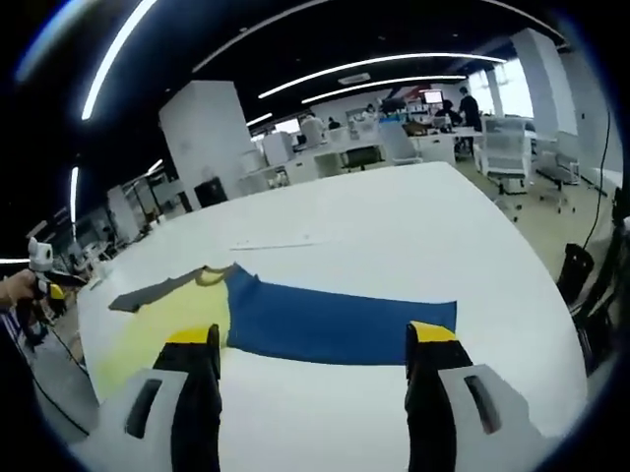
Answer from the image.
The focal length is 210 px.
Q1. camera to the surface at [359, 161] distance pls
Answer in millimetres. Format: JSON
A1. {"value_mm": 2996}

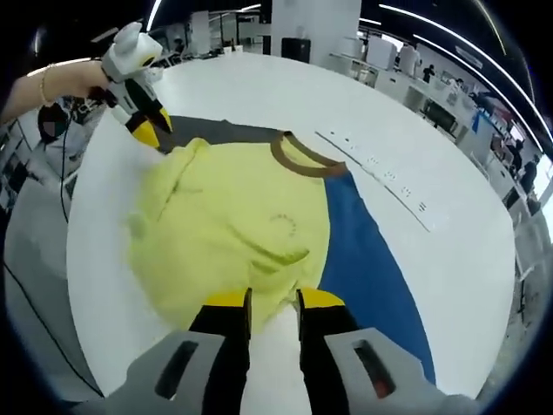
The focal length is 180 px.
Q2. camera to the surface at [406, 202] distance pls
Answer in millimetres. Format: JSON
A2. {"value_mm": 255}

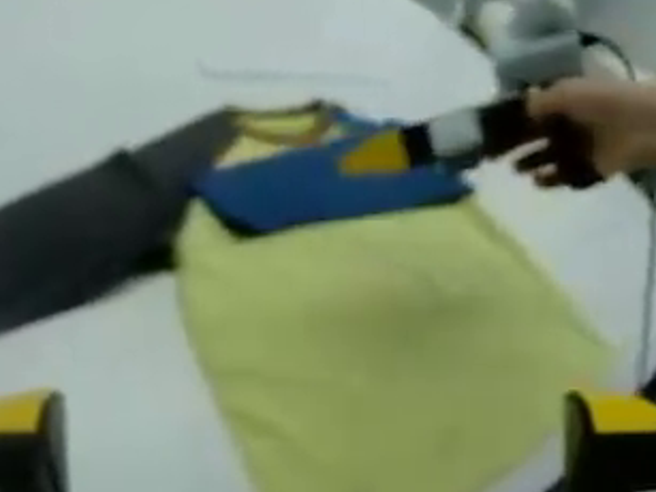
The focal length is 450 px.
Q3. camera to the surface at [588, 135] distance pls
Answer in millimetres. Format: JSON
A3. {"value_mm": 268}

